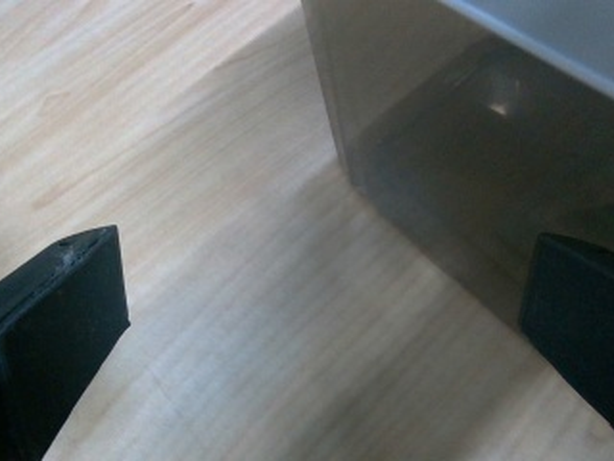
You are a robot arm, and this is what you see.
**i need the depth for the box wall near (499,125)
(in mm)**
85 millimeters

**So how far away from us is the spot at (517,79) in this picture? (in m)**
0.075 meters

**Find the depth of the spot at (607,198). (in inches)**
3.0 inches

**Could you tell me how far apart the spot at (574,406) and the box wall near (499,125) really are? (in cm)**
10.7 centimeters

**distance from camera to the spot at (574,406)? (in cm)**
13.9 centimeters

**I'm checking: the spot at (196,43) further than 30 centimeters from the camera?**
No

